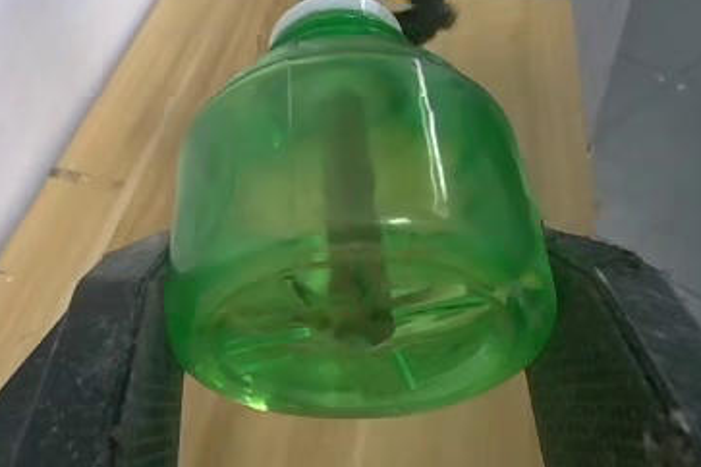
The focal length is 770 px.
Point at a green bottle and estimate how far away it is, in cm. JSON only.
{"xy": [302, 319], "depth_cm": 8.2}
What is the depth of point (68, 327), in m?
0.073
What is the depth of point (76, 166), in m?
0.452
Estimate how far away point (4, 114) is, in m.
0.405
